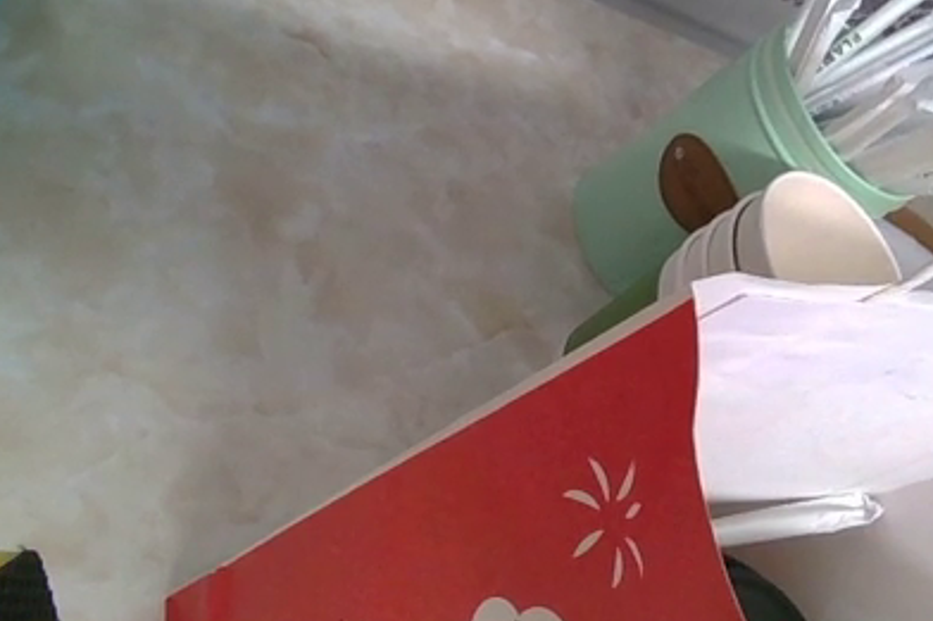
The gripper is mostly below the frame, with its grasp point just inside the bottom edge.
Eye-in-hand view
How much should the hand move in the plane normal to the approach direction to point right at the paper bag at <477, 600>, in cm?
1 centimetre left, then 7 centimetres down

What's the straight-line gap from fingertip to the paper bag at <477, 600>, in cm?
9 centimetres

